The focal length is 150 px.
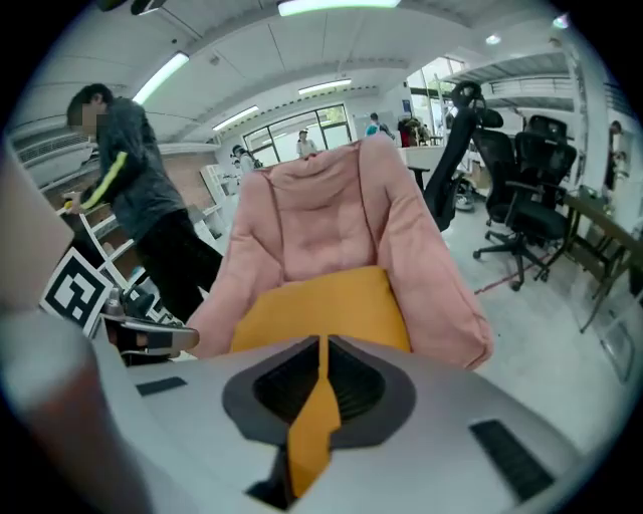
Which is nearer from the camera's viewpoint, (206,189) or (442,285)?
(442,285)

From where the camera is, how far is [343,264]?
527 millimetres

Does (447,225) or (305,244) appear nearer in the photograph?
(305,244)

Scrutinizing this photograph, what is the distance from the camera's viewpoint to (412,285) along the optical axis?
0.252 meters

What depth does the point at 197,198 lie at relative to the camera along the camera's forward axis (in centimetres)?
305.9

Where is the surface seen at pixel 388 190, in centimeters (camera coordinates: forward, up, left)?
(40.3, 20.2, -18.6)

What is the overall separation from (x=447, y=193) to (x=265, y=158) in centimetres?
542.7

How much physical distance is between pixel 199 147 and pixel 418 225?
5033mm

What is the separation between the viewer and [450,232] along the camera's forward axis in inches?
47.84

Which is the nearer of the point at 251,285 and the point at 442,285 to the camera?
the point at 442,285

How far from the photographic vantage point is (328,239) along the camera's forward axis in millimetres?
555

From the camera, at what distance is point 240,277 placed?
0.409 metres

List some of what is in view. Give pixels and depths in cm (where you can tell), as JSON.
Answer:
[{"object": "chair", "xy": [332, 210], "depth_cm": 55.3}, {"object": "cushion", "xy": [316, 301]}]

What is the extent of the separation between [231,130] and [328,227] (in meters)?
5.567

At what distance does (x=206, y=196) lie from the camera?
11.085 feet

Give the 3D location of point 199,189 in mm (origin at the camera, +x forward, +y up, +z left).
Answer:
(3124, 1840, 3287)

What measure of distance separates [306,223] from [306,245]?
0.278ft

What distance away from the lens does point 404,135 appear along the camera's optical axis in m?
3.535
